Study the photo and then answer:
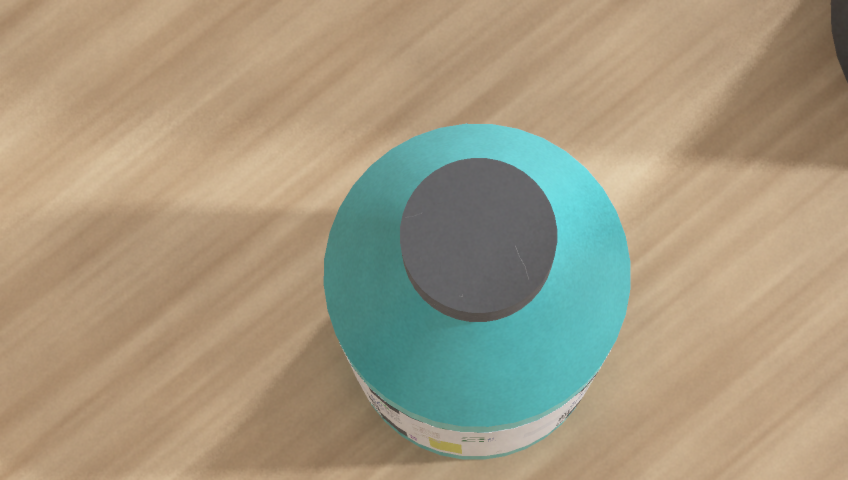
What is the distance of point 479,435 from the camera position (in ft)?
1.429

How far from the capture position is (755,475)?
1.686 ft

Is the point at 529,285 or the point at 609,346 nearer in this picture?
the point at 529,285

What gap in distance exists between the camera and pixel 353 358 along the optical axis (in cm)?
41.5

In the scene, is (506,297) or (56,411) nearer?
(506,297)

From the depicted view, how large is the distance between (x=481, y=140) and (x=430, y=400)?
0.183 feet

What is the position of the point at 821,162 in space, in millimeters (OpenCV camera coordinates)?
(106, -21, 528)

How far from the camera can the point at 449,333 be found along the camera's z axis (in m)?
0.393

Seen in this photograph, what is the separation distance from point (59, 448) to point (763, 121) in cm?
20.7

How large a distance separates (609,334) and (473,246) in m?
0.053

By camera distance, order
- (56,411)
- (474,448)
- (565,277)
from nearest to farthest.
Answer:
(565,277) < (474,448) < (56,411)

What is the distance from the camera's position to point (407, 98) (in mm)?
534

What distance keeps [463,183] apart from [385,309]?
0.126 ft

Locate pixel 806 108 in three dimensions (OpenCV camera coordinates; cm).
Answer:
(10.3, -3.5, 53.1)

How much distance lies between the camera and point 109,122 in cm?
53.4

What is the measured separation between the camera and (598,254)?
0.408 meters

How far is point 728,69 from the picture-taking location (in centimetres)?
53.3
